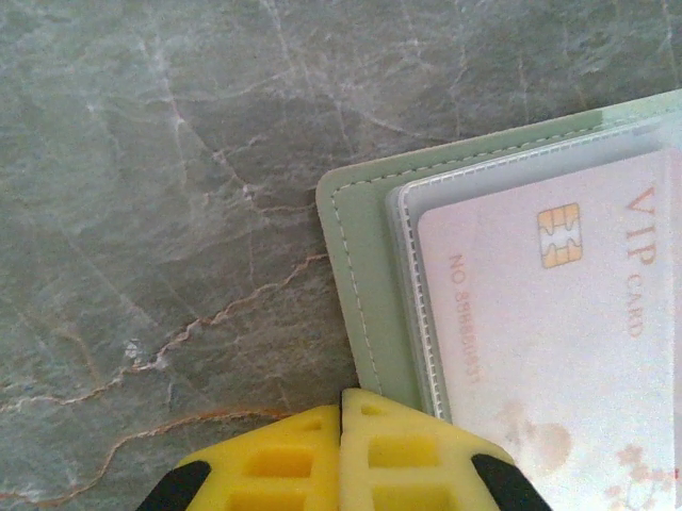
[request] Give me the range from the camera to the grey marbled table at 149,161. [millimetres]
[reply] 76mm
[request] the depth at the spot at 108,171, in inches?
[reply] 3.0in
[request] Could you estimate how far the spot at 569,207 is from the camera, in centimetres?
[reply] 7.9cm
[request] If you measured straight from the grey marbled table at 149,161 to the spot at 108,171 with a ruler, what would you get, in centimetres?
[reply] 0.8cm
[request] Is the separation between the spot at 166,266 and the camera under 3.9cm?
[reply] No
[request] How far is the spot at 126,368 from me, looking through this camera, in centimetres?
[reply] 8.5cm
